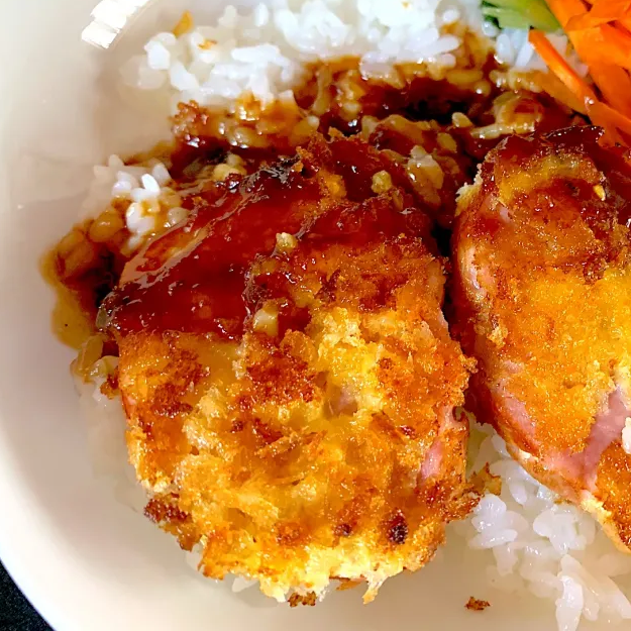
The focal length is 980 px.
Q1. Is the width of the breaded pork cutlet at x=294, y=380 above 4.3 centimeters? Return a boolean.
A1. True

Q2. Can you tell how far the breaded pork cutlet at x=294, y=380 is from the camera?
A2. Approximately 19.6 centimeters

